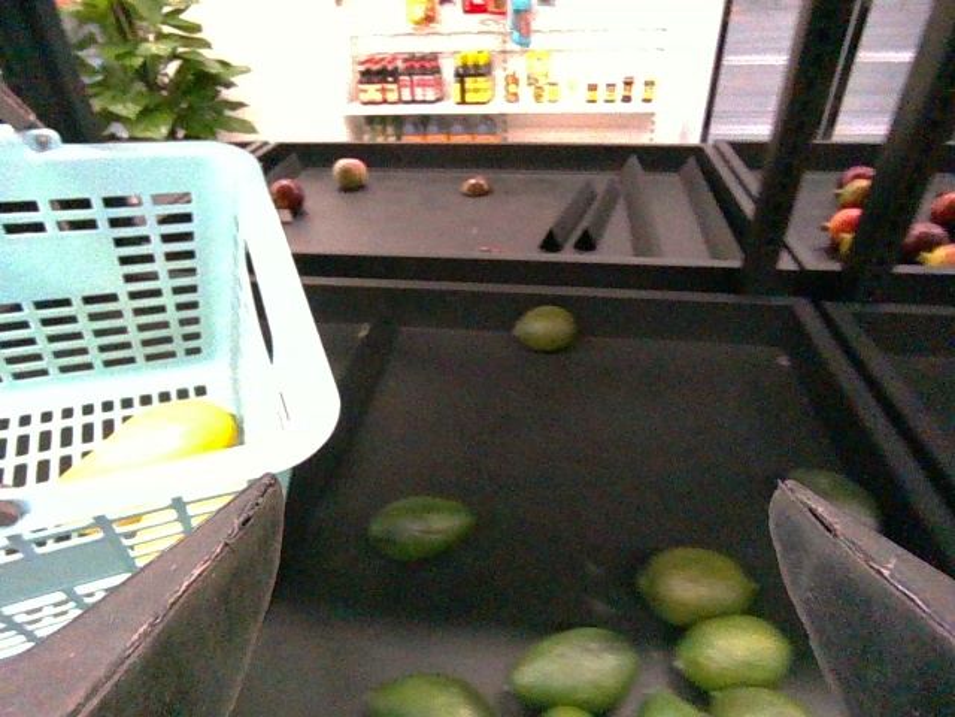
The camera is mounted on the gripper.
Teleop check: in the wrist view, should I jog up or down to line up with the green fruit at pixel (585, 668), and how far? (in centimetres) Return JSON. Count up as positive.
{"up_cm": -33.8}
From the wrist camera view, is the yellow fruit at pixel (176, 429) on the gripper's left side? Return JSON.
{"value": true}
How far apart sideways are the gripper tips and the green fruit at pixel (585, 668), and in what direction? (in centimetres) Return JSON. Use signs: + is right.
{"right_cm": 7.0}
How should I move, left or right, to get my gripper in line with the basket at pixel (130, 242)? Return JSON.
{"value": "left"}
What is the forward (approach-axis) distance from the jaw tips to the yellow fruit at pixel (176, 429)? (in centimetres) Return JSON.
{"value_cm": 21.8}
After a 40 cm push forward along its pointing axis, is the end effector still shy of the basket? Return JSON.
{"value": false}
